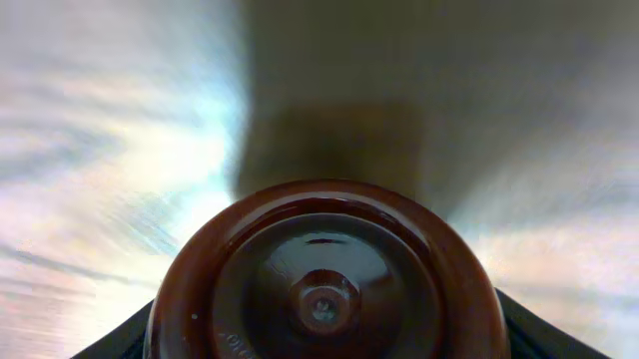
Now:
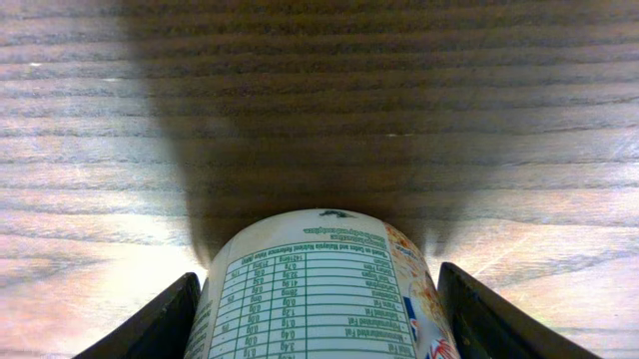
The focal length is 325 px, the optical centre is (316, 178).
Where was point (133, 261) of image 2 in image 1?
[154, 147]
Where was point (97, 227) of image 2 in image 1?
[126, 99]
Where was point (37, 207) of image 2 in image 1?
[77, 69]
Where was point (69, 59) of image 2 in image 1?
out of view
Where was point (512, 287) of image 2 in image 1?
[546, 226]
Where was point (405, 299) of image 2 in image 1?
moved
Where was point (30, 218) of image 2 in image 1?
[69, 83]
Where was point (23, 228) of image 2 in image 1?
[61, 95]
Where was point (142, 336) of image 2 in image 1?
on the gripper
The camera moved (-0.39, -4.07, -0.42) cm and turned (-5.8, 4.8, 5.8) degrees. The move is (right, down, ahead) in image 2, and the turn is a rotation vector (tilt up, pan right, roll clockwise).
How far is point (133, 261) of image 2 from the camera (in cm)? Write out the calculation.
In image 1: (154, 147)
Lens distortion: small
With the camera's turn undone = (154, 147) rotated by (5.8, -4.8, -5.8) degrees = (112, 130)
Disparity in y = 130 − 261 = -131 px
Pixels from centre = 130 − 178 = -48 px
Depth = (focal length × move down − pixels from centre × move ahead) ÷ disparity = (325 × (-4.07) − (-48) × (-0.42)) ÷ (-131) = (-1322.75 − 20.16) ÷ (-131) = -1342.91 ÷ (-131) = 10.3 cm
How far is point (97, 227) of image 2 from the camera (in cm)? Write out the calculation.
In image 1: (126, 99)
Lens distortion: small
With the camera's turn undone = (126, 99) rotated by (5.8, -4.8, -5.8) degrees = (72, 81)
Disparity in y = 81 − 227 = -146 px
Pixels from centre = 81 − 178 = -97 px
Depth = (focal length × move down − pixels from centre × move ahead) ÷ disparity = (325 × (-4.07) − (-97) × (-0.42)) ÷ (-146) = (-1322.75 − 40.74) ÷ (-146) = -1363.49 ÷ (-146) = 9.3 cm
